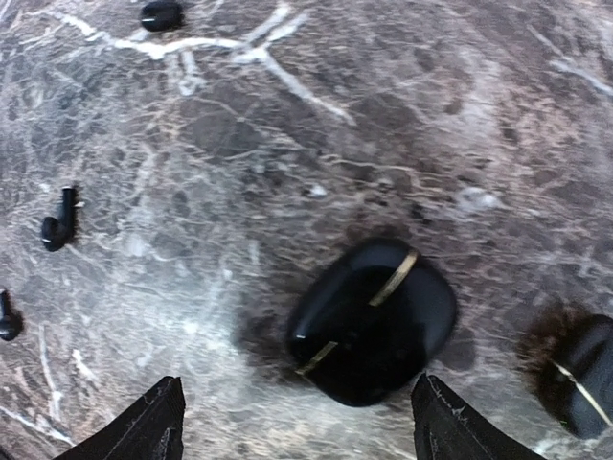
Question: pixel (515, 70) vs pixel (105, 371), which is further away
Answer: pixel (105, 371)

Question: pixel (184, 32) vs pixel (18, 279), which is further away
Answer: pixel (18, 279)

Question: pixel (447, 133) vs pixel (159, 437), which is further away
Answer: pixel (447, 133)

Question: How far away does pixel (179, 273) sit from the point where this was shot? In millimetres, please.
Answer: 121 mm

